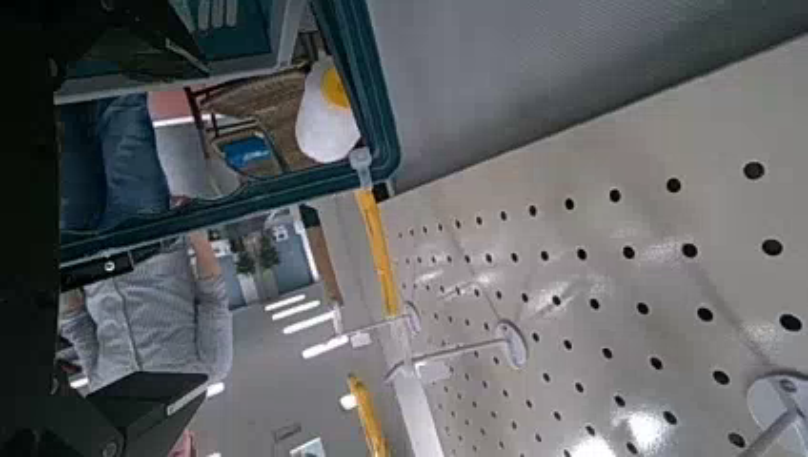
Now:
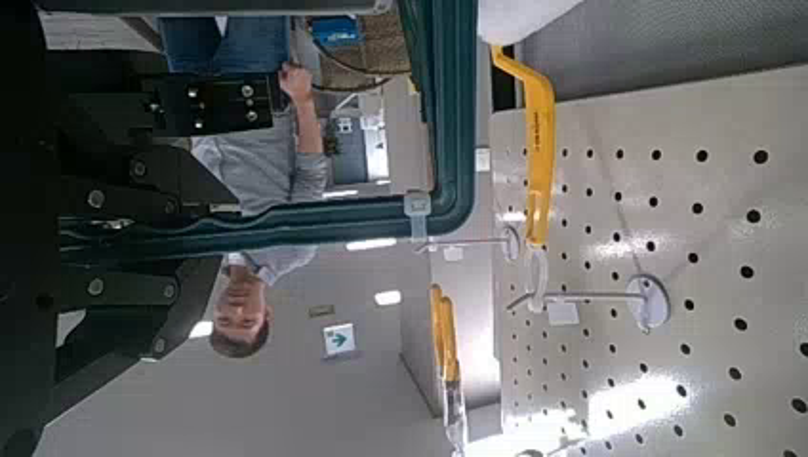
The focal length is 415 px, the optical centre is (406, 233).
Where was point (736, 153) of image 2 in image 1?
[520, 210]
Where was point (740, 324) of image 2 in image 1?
[567, 344]
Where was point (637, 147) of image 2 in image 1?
[467, 217]
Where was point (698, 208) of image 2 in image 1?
[516, 256]
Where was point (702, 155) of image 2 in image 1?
[503, 215]
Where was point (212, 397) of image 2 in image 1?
out of view
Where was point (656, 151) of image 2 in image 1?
[478, 217]
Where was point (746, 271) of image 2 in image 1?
[556, 299]
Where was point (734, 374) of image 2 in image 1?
[579, 388]
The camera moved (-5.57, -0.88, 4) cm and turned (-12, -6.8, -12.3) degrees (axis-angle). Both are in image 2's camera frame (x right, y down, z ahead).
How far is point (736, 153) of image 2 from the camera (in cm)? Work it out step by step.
In image 1: (520, 210)
Lens distortion: small
Without the rotation = (520, 210) rotated by (12, 6.8, 12.3) degrees = (591, 151)
Disparity in x = 591 - 736 = -145 px
Pixels from centre = 591 - 406 = 185 px
Depth = (focal length × move right - pixels from centre × move ahead) / disparity = (415 × (-5.57) - 185 × 4) / (-145) = (-2311.55 - 740) / (-145) = -3051.55 / (-145) = 21.0 cm
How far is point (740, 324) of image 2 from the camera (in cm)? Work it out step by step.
In image 1: (567, 344)
Lens distortion: small
Without the rotation = (567, 344) rotated by (12, 6.8, 12.3) degrees = (599, 295)
Disparity in x = 599 - 740 = -141 px
Pixels from centre = 599 - 406 = 193 px
Depth = (focal length × move right - pixels from centre × move ahead) / disparity = (415 × (-5.57) - 193 × 4) / (-141) = (-2311.55 - 772) / (-141) = -3083.55 / (-141) = 21.9 cm
